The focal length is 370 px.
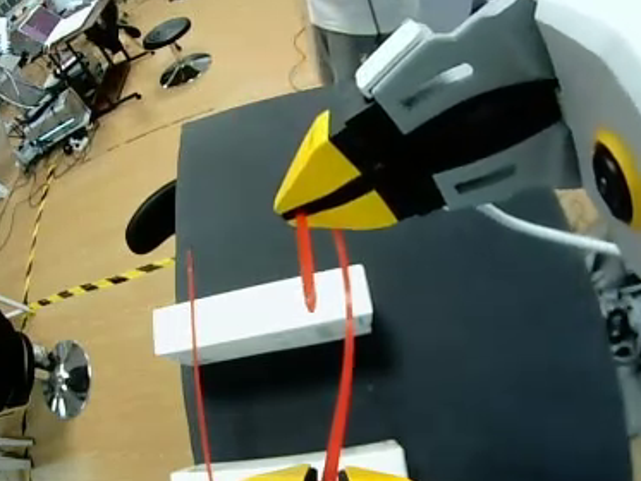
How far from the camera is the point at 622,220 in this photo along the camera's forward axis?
0.070 meters

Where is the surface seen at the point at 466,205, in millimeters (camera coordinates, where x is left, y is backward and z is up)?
(-59, -140, 16)

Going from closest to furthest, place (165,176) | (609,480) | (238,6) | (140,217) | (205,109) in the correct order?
(609,480) < (140,217) < (165,176) < (205,109) < (238,6)

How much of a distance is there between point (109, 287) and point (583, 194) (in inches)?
90.33

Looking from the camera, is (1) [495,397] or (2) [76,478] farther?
(2) [76,478]

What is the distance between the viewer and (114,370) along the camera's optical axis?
1.323 meters

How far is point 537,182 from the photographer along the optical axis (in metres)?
0.126

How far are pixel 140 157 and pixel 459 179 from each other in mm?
2064

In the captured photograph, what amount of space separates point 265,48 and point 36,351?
7.034 ft

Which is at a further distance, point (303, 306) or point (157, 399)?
point (157, 399)

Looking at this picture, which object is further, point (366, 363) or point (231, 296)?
point (366, 363)

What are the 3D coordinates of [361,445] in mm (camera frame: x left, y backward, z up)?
(-54, -421, -267)

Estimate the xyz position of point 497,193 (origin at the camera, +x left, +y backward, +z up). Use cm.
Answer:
(-7.0, -13.4, 2.2)

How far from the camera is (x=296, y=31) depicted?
2183 millimetres

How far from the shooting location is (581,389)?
0.419 m

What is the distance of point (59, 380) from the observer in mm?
1302

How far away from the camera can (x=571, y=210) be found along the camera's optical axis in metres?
1.393

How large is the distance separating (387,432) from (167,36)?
2238 millimetres

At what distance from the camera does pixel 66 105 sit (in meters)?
1.838

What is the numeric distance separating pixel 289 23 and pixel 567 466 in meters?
2.734

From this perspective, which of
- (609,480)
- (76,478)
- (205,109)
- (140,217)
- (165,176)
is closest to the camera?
(609,480)

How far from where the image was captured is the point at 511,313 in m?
0.489

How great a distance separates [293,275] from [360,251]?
0.110m
